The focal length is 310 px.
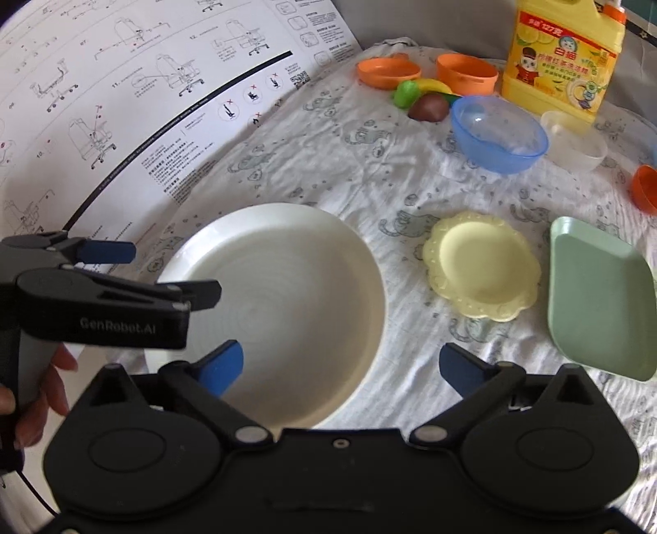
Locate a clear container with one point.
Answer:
(575,142)

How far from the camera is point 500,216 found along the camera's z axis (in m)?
0.24

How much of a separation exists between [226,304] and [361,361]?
0.382ft

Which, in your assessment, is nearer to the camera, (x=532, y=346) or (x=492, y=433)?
(x=492, y=433)

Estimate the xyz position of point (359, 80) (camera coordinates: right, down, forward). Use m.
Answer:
(0.028, -0.278, 0.382)

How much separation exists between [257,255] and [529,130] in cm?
30.3

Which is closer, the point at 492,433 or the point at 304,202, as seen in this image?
the point at 492,433

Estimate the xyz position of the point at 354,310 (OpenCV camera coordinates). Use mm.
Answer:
(10, 25, 200)

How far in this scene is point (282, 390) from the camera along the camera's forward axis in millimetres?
183

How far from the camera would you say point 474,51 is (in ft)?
1.37

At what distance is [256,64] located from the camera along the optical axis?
1.259 feet

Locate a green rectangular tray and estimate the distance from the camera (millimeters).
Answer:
(596, 296), 196 millimeters

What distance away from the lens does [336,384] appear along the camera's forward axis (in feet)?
0.57

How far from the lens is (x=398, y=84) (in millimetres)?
346

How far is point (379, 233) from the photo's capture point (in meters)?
0.25

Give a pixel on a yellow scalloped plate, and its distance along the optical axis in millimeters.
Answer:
(483, 265), 220 millimeters

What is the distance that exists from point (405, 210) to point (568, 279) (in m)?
0.16

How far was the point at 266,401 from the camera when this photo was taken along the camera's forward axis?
17.9 centimetres

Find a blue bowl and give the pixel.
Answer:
(499, 138)

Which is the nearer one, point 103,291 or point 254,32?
point 103,291

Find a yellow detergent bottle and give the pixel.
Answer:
(563, 58)

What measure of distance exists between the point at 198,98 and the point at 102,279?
0.34 m
